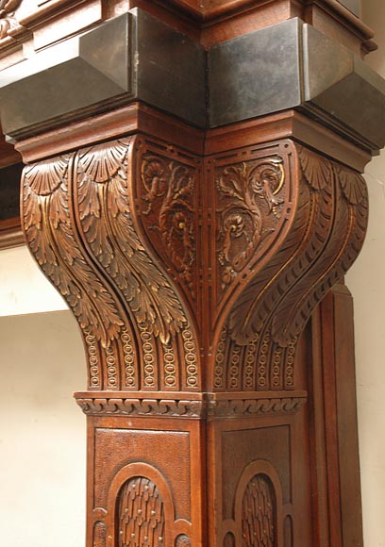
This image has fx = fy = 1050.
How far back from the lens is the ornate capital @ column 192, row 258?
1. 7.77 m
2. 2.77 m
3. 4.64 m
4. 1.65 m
4
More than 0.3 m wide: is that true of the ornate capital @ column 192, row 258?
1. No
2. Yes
2
